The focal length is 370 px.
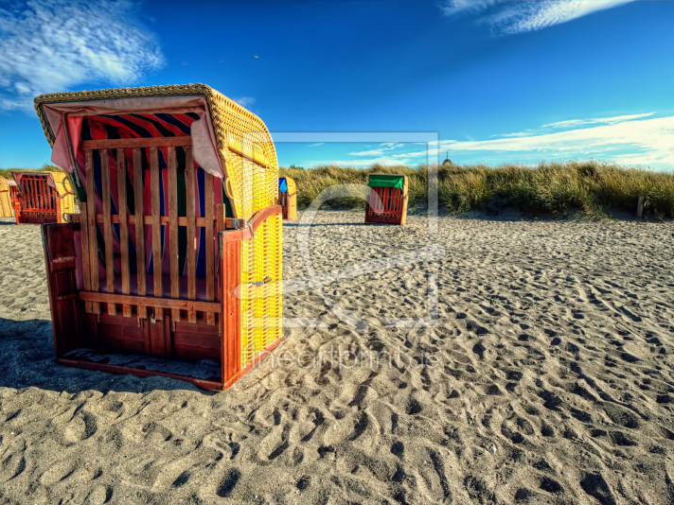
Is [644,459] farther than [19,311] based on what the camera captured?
No

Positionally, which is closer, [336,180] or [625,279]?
[625,279]

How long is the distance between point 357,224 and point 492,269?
6.94m

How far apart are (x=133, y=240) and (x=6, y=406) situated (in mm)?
1455

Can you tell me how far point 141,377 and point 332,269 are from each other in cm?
402

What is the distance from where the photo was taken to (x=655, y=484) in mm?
1876

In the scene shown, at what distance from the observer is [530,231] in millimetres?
11515

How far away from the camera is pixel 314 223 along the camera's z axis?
535 inches

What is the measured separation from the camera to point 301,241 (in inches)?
385

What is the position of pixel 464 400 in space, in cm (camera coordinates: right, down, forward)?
(91, 105, 265)

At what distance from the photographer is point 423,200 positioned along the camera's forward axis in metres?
17.5

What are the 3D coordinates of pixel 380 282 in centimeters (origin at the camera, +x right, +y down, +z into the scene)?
(67, 46, 579)

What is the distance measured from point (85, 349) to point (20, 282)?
3.30 m

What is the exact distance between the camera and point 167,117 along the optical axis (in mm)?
2780

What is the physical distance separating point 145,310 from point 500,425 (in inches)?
108

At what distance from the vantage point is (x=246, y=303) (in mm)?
2865

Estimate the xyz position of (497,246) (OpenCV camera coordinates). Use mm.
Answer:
(3801, -145, 8806)

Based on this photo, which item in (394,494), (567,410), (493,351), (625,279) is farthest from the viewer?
(625,279)

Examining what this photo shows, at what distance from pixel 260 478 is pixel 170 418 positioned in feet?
2.67

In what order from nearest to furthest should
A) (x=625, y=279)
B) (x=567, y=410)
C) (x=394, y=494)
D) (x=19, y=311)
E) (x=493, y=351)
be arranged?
(x=394, y=494)
(x=567, y=410)
(x=493, y=351)
(x=19, y=311)
(x=625, y=279)

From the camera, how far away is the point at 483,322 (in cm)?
405

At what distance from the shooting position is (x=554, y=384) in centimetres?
283

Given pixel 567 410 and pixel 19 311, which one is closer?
pixel 567 410
